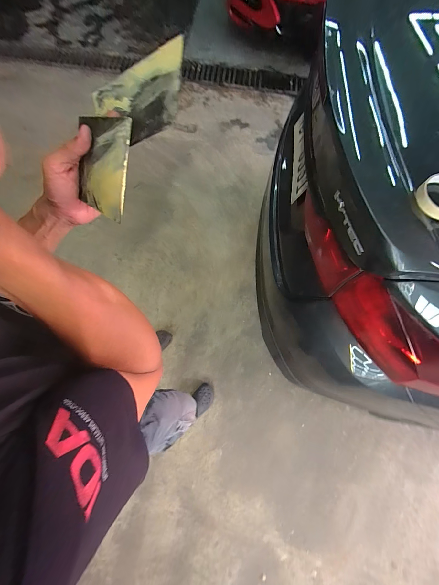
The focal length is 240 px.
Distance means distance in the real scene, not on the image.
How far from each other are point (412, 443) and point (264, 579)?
3.135ft

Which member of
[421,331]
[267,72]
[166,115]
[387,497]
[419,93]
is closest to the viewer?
[166,115]

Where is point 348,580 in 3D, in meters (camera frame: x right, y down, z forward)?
(0.575, 1.286, 1.064)

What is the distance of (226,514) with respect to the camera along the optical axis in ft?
3.731

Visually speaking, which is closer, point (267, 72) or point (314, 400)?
point (314, 400)

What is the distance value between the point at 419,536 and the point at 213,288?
1.573m

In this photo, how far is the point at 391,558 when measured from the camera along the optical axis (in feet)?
3.599

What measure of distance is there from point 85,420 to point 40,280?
11.0 centimetres

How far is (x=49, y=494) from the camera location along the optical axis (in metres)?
0.142

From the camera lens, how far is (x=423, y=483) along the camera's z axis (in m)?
1.201

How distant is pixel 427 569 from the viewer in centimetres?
107.2

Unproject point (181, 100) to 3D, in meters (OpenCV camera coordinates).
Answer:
(-0.319, -1.596, 1.982)

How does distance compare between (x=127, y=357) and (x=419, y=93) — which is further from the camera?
(x=419, y=93)

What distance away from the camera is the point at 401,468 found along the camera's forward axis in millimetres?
1223

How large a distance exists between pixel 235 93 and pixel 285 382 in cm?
225.3

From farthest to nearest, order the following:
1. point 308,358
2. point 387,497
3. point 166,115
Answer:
point 387,497
point 308,358
point 166,115

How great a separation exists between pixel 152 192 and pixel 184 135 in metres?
0.568

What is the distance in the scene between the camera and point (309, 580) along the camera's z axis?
1060 mm

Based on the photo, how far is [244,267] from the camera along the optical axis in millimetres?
1533

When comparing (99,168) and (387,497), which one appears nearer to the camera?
(99,168)

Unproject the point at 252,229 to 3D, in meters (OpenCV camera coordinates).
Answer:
(0.225, -0.429, 1.633)

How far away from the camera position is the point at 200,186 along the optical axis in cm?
171.3

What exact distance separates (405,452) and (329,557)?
2.021 feet
